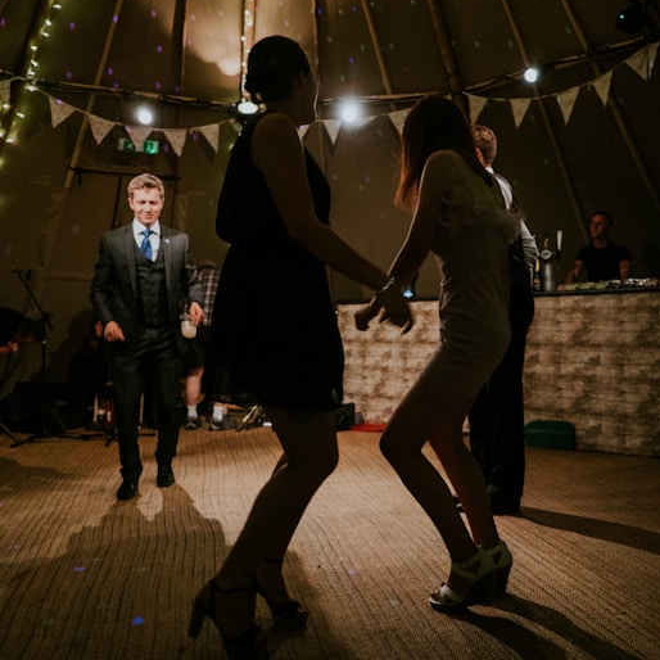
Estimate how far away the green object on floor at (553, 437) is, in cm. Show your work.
Endpoints: (524, 433), (576, 436)
Physical span ≈ 35.0 cm
Apparent span = √((576 - 524)² + (436 - 433)²) = 52 px
Focal length ≈ 630 px
Distance from the camera = focal length · physical span / apparent span = 630 · 35.0 / 52 = 424.0 cm
